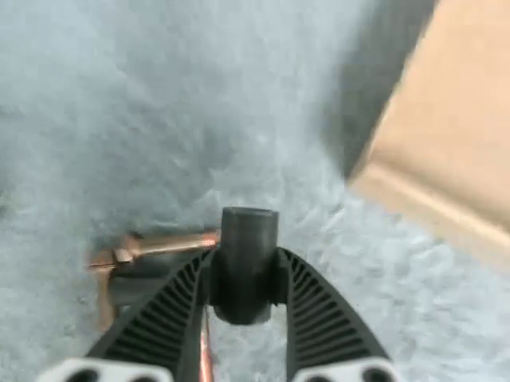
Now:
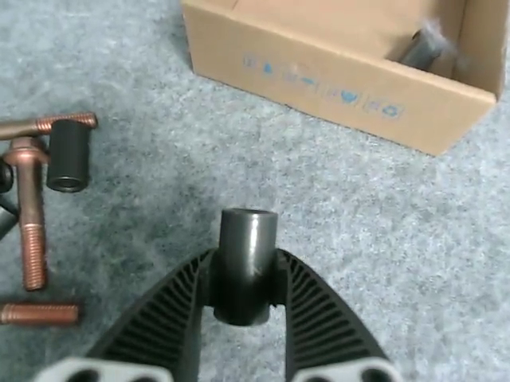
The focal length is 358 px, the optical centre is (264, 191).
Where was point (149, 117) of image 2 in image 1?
[299, 236]
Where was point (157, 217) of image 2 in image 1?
hidden
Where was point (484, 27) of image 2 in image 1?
out of view
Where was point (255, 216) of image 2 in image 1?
moved
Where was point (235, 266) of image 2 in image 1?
moved
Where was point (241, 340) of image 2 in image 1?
out of view
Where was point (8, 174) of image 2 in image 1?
hidden
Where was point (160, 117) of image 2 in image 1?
[309, 237]
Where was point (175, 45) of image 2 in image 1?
[328, 148]
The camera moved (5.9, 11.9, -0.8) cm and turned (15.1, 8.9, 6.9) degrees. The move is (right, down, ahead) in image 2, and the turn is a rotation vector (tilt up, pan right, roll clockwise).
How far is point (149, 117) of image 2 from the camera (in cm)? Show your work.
Same point in image 1: (299, 236)
Lens distortion: small
Corrected for the turn = (299, 236) rotated by (-15.1, -8.9, -6.9) degrees = (255, 336)
Shift in y = 336 - 117 = 219 px
Pixels from centre = 336 - 191 = 145 px
Depth = (focal length * move down - pixels from centre * move ahead) / shift = (358 * 11.9 - 145 * (-0.8)) / 219 = (4260.2 - (-116)) / 219 = 4376.2 / 219 = 20.0 cm
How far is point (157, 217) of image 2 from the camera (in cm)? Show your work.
Same point in image 1: hidden, so can't triangulate
Depth by eye ≈ 17.7 cm
